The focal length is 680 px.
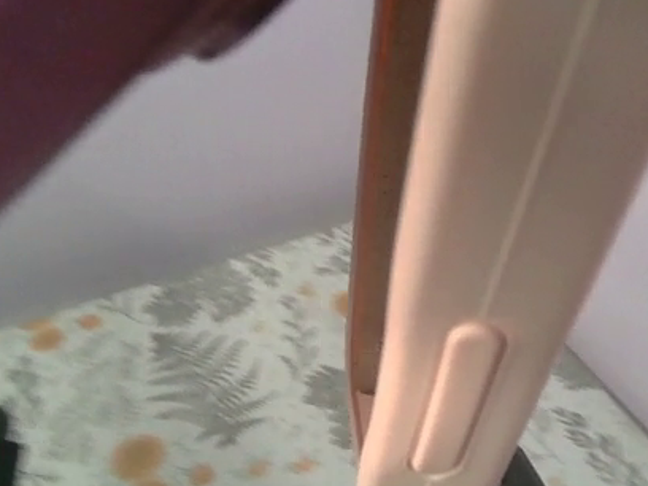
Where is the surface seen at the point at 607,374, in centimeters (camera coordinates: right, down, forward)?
(25.5, 11.9, 58.3)

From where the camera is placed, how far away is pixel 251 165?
766 millimetres

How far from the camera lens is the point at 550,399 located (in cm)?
57.6

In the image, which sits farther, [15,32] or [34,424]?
[34,424]

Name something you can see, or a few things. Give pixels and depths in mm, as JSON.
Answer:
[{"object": "pale phone case", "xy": [526, 177], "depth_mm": 37}]

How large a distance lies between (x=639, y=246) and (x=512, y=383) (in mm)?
505

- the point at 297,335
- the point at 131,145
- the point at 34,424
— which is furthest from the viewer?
the point at 131,145

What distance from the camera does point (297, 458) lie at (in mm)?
555

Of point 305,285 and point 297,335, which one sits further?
point 305,285

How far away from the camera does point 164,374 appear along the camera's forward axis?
0.637 m

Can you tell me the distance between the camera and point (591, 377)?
1.936ft

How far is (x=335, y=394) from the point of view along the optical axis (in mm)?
603

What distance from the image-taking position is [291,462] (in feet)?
1.810

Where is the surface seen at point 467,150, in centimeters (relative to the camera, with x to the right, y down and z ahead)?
(0.8, -0.5, 3.7)

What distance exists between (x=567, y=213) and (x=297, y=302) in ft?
2.169

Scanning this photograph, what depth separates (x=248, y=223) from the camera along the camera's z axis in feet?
2.649

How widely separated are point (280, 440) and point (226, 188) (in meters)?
0.307

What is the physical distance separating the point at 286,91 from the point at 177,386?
0.316 meters
